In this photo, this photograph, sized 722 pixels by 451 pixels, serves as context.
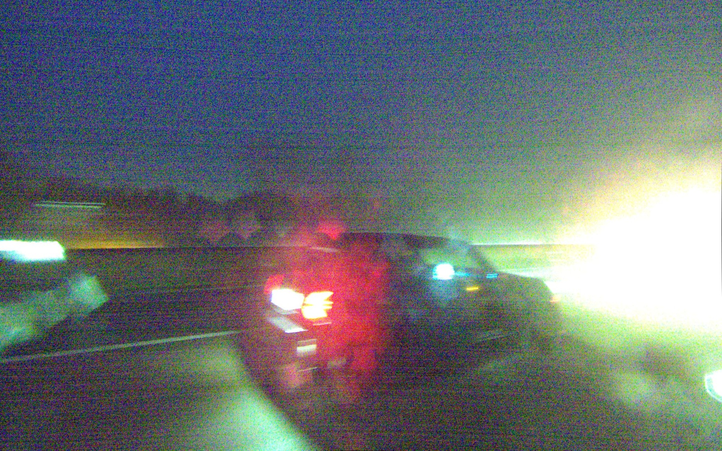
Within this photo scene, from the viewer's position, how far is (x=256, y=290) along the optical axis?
3.01 meters

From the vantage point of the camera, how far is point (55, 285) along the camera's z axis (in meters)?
7.85

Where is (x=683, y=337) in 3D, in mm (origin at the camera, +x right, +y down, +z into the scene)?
(4574, 1505, 5295)

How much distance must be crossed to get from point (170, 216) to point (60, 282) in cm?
1344

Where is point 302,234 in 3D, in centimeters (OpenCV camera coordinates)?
(-57, 5, 343)

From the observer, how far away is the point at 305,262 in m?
4.01

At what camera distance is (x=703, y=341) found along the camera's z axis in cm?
517

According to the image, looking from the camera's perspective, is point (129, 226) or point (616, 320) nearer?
point (616, 320)

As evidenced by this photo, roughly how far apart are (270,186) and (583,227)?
31.6 m

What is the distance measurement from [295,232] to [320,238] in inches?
9.4

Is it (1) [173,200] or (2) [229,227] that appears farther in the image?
(1) [173,200]

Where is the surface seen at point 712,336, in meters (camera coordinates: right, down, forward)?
(5.04, 1.51, 5.34)

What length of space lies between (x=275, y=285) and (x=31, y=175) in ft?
137

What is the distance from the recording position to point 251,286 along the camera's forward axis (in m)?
3.19

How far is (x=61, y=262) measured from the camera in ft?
26.5

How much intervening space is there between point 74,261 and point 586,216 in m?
17.3

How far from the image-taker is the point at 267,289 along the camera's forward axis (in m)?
2.97

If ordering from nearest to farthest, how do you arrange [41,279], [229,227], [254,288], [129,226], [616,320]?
[254,288] < [229,227] < [616,320] < [41,279] < [129,226]

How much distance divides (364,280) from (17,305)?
811 cm

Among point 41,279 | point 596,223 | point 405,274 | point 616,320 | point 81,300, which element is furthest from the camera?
point 596,223

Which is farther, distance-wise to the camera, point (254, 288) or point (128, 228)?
point (128, 228)

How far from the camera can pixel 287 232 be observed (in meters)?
3.66

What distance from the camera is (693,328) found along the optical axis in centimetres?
578
